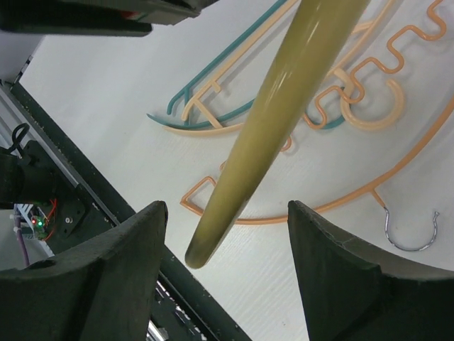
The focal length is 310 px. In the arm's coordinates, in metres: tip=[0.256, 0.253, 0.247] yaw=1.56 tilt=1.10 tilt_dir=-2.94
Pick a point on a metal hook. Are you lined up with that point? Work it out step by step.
Metal hook: at (436, 213)
Where the gripper would land if it went straight down: (301, 217)
Offset right in the picture ~ 0.138 m
Offset up in the picture ~ 0.002 m
Picture right, in the arm's axes = (cos(yaw), sin(yaw)) = (cos(1.56), sin(1.56)) = (0.011, 1.000)
Picture up, in the arm's axes = (-sin(yaw), cos(yaw)) = (-1.000, 0.011)
Move = offset right * picture right + offset up * picture up = 0.138 * (0.011, 1.000) + 0.002 * (-1.000, 0.011) = (0.000, 0.138) m
Goal = tip + move = (0.256, 0.253) + (0.000, 0.138) = (0.256, 0.391) m
Length of the move = sqrt(0.000**2 + 0.138**2) = 0.138 m
Lined up (within 0.02 m)? 0.138 >= 0.02, so no
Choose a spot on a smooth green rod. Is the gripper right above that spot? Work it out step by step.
Smooth green rod: at (325, 20)
Where the gripper would land if it went straight down: (301, 217)
Offset right in the picture ~ 0.055 m
Offset up in the picture ~ 0.030 m
Picture right, in the arm's axes = (cos(yaw), sin(yaw)) = (cos(1.56), sin(1.56)) = (0.011, 1.000)
Picture up, in the arm's axes = (-sin(yaw), cos(yaw)) = (-1.000, 0.011)
Move = offset right * picture right + offset up * picture up = 0.055 * (0.011, 1.000) + 0.030 * (-1.000, 0.011) = (-0.029, 0.055) m
Goal = tip + move = (0.256, 0.253) + (-0.029, 0.055) = (0.227, 0.308) m
Length of the move = sqrt((-0.029)**2 + 0.055**2) = 0.062 m
Lined up (within 0.02 m)? 0.062 >= 0.02, so no
